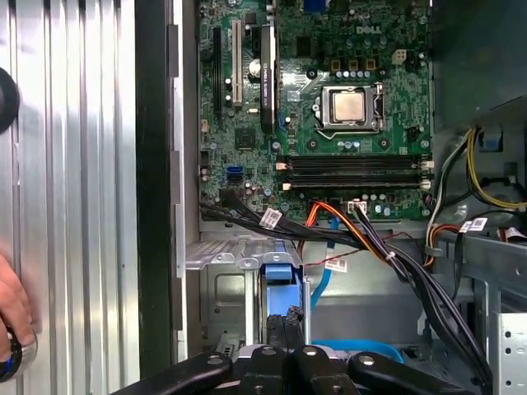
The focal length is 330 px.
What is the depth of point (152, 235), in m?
0.189
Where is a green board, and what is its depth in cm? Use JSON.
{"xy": [357, 37], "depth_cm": 34.2}
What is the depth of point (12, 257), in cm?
36.6
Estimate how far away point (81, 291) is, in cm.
36.7
